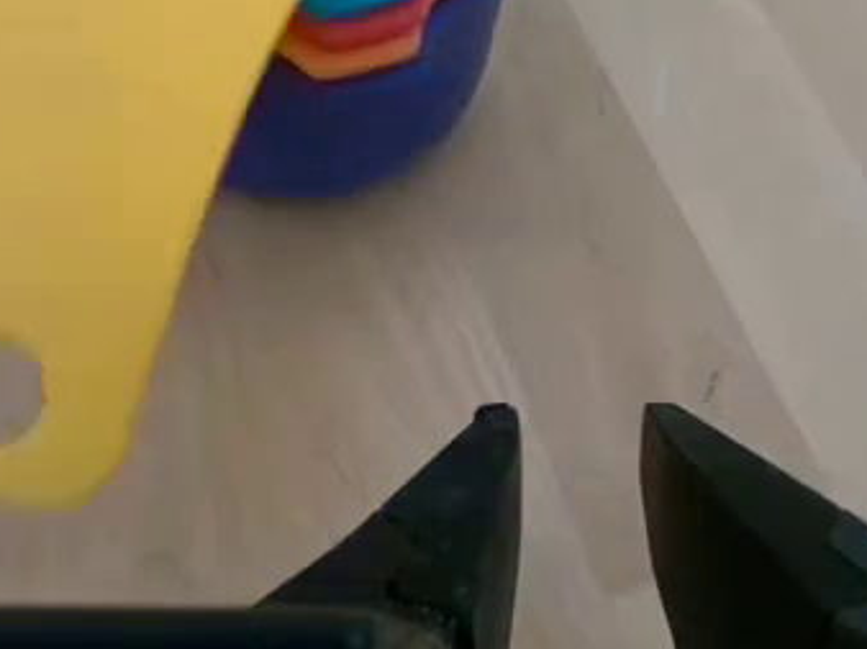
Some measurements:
I'd like to know the vertical offset, gripper frame, from my fingers' line to the yellow handle at (57, 214). I need it in millimeters.
33 up
The gripper needs to line up with the yellow handle at (57, 214); what side-to-side move does that take? I need it in millimeters.
57 to the left
Work out how far the yellow handle at (57, 214) is from the camera's viewpoint. I need it in millimeters. Just the number.
87
